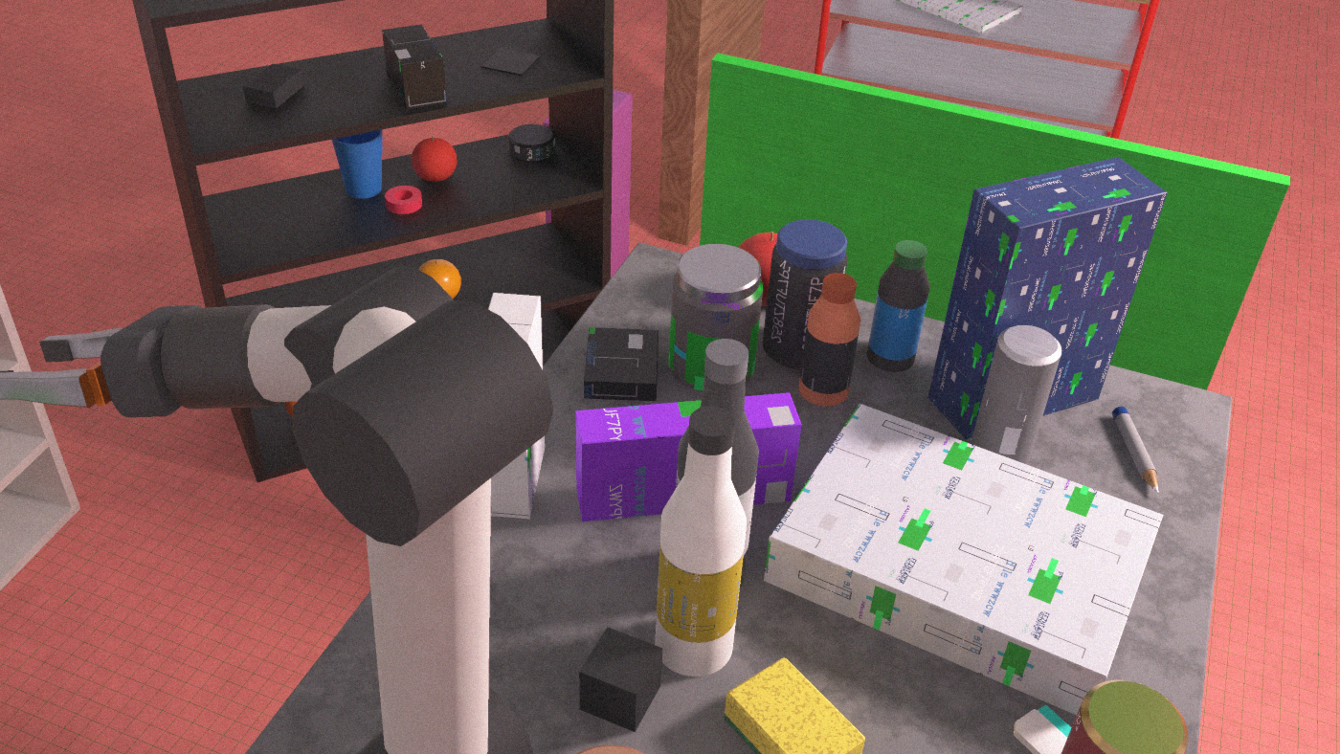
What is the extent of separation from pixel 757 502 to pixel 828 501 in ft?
0.277

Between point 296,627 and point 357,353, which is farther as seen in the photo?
point 296,627

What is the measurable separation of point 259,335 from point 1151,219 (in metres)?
0.746

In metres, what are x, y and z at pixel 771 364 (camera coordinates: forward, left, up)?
(1.259, -0.100, 0.013)

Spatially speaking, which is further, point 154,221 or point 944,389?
point 154,221

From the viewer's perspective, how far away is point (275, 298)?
7.708ft

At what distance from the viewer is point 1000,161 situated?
4.778 feet

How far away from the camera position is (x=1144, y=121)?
3497mm

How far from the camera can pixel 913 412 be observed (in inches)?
47.71

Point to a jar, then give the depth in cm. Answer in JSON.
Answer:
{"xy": [713, 307], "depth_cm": 115.3}

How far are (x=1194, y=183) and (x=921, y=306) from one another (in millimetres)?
397

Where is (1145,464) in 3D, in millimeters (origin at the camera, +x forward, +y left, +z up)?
(1150, -424, -78)

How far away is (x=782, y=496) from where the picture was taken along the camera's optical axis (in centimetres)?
110.8

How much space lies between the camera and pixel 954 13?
2851 millimetres

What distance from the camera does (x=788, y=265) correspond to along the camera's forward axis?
118.5cm

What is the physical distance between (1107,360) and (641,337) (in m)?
0.439

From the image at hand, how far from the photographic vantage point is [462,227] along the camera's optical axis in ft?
7.165

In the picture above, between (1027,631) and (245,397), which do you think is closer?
(245,397)

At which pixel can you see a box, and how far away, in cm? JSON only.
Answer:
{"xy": [966, 555], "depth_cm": 100.4}
